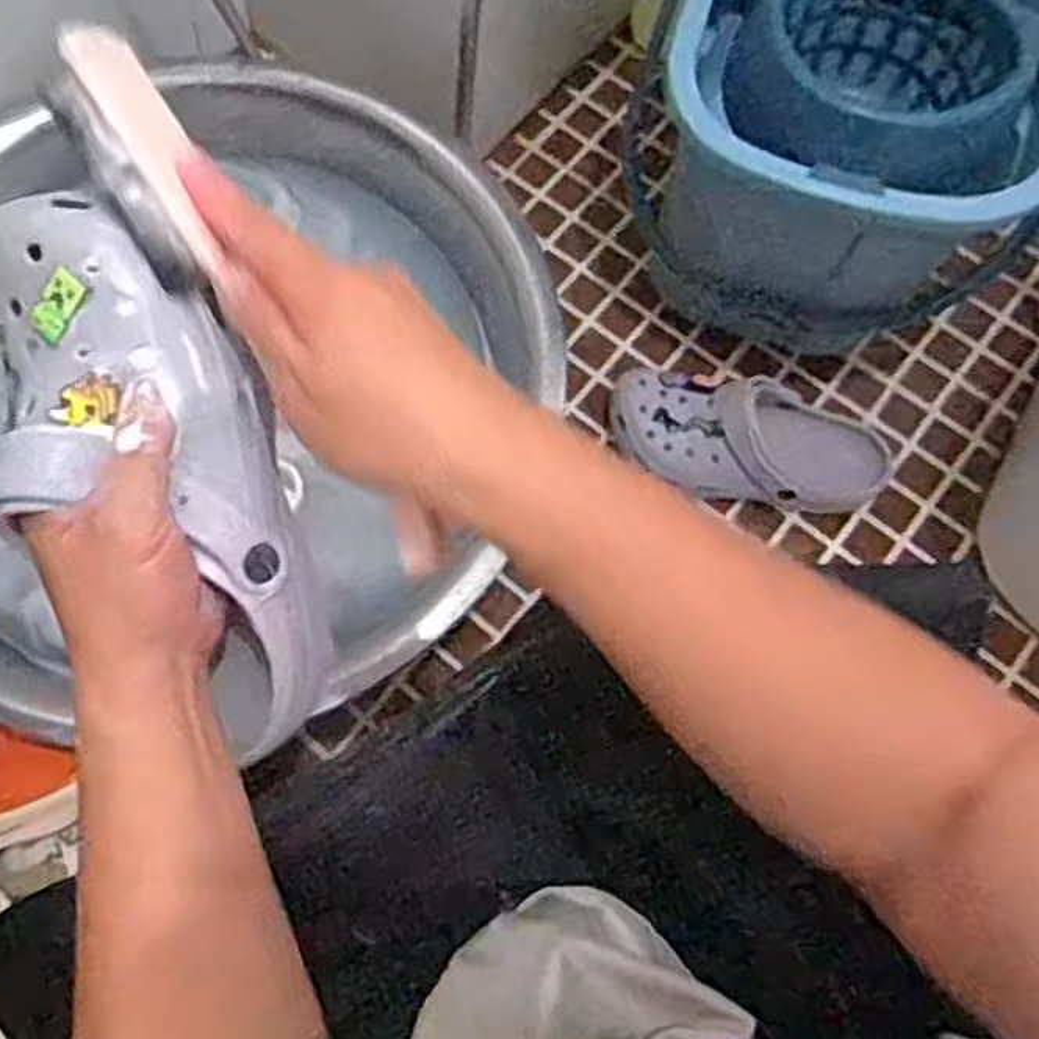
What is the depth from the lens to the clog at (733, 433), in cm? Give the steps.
Edges: (610, 424), (892, 460)
Physical span across the view ~ 25.3 cm
Span in the image = sqrt((892 - 610)**2 + (460 - 424)**2) = 284 px
Focal length ~ 980 px
Distance from the camera = focal length * physical span / span in the image = 980 * 25.3 / 284 = 87.3 cm
